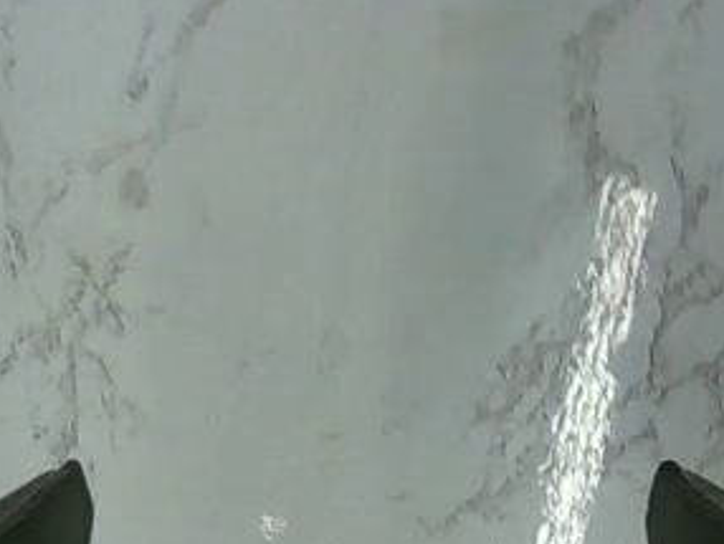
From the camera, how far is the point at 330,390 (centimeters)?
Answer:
Roughly 26.7 centimeters.
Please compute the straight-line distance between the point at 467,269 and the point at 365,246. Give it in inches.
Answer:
Somewhere around 1.2 inches.
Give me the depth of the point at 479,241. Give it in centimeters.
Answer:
Estimated at 24.2 centimeters.
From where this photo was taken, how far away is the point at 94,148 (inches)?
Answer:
Maybe 12.5 inches.
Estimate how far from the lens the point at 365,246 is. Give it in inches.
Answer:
That's 10.2 inches.
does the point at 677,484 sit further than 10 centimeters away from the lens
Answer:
yep
